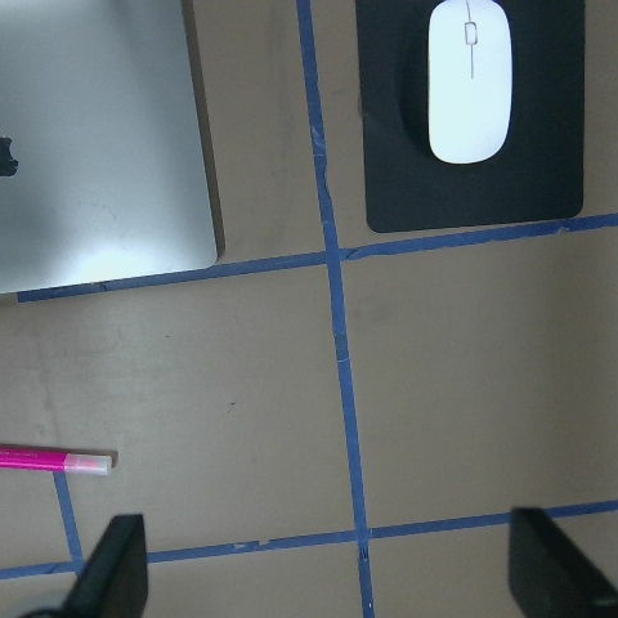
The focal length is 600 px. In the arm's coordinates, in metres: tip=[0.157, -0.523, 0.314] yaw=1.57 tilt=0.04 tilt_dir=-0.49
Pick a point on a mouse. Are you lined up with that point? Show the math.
Mouse: at (470, 32)
Where the gripper would land: (304, 328)
Offset right in the image ≈ 0.118 m
Offset up in the image ≈ 0.214 m
Image right, in the arm's axes = (cos(yaw), sin(yaw)) = (cos(1.57), sin(1.57)) = (0.001, 1.000)
Image up, in the arm's axes = (-sin(yaw), cos(yaw)) = (-1.000, 0.001)
Move = offset right × image right + offset up × image up = 0.118 × (0.001, 1.000) + 0.214 × (-1.000, 0.001) = (-0.214, 0.118) m
Target = tip + move = (0.157, -0.523) + (-0.214, 0.118) = (-0.057, -0.405) m
Length of the move = √((-0.214)² + 0.118²) = 0.244 m
Lined up (within 0.02 m)? 0.244 ≥ 0.02, so no
